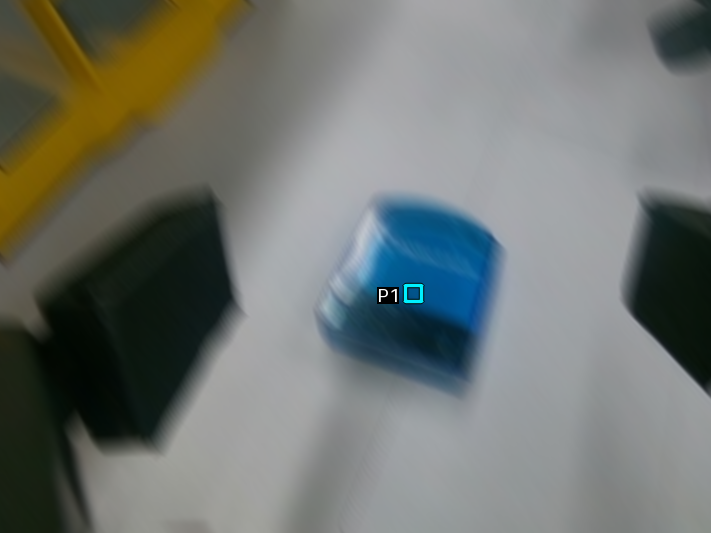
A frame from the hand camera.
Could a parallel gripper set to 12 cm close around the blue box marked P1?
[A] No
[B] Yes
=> [B] Yes
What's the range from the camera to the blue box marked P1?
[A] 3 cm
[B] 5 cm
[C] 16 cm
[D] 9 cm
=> [C] 16 cm
